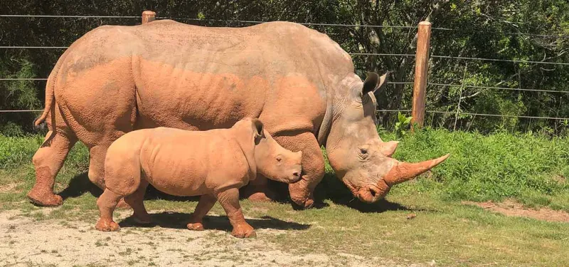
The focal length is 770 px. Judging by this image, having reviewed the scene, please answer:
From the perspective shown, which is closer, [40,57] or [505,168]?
[505,168]

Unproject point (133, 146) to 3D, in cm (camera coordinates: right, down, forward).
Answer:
(-137, 12, 704)

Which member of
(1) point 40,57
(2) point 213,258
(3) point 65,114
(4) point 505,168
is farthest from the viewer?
(1) point 40,57

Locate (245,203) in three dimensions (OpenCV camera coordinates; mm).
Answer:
(-444, 784, 8719)

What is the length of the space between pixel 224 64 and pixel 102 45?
128cm

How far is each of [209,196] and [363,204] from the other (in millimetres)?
2250

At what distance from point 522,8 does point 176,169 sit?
8825mm

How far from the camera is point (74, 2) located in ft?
41.0

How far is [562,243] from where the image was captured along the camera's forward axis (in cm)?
755

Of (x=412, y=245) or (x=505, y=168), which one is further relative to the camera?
(x=505, y=168)

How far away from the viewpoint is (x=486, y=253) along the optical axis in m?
7.07

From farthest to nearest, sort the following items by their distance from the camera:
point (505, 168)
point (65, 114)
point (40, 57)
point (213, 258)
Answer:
point (40, 57), point (505, 168), point (65, 114), point (213, 258)

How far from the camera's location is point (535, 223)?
828 centimetres

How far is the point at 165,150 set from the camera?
7020 mm

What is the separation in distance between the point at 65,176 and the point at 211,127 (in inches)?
87.3

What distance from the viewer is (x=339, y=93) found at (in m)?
8.59

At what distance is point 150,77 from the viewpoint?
8.05m

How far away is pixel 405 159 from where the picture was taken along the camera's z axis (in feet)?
33.6

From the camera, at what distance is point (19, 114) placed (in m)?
12.1

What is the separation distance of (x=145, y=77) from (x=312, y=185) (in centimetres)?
216

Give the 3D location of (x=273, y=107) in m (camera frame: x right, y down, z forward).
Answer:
(-0.12, -0.27, 8.27)

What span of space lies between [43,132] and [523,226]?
25.0 ft

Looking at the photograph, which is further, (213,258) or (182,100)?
(182,100)
